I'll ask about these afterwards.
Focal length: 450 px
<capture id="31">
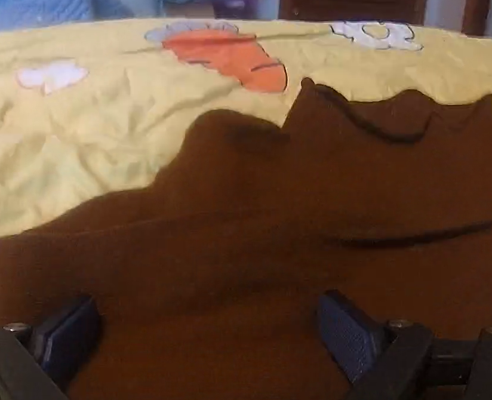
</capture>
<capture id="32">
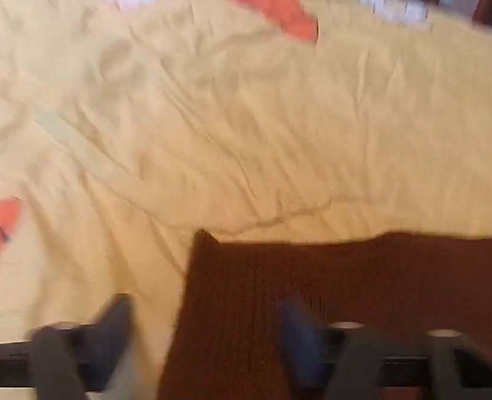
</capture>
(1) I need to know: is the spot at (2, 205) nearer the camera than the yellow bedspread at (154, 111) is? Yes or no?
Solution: yes
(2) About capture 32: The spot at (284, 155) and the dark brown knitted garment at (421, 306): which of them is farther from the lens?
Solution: The farther one is the spot at (284, 155).
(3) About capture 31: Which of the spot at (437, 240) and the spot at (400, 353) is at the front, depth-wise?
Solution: the spot at (400, 353)
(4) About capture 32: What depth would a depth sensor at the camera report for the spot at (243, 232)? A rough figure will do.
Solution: Approximately 20 cm.
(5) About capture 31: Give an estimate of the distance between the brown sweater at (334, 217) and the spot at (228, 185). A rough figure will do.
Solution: 5 cm or so.
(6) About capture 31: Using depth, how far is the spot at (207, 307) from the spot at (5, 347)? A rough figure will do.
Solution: Somewhere around 7 cm.
